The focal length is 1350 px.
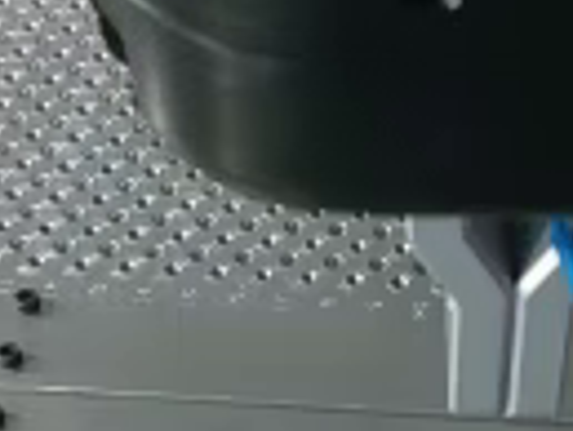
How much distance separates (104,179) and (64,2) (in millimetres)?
138

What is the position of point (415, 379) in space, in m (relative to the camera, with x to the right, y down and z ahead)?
(0.053, 0.067, 0.548)

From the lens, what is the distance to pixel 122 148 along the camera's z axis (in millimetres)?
653

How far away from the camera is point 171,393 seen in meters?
0.549

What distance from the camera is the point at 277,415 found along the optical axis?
21.23 inches

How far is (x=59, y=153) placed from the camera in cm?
65.4

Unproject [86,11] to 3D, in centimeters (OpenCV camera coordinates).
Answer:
(-10.3, -10.6, 72.8)

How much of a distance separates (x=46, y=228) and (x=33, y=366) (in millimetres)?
80

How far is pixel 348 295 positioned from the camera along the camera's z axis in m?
0.582

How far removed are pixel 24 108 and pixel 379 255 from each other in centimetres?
19.8

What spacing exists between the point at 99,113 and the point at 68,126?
0.054ft

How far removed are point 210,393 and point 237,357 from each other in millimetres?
21

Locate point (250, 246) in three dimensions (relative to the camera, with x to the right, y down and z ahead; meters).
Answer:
(-0.016, 0.014, 0.605)

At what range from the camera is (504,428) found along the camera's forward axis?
52.8 centimetres

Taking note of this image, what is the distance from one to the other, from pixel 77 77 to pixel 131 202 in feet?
0.311

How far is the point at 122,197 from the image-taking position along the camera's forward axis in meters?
0.631

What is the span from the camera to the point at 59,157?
2.134ft

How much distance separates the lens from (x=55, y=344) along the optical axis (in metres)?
0.571
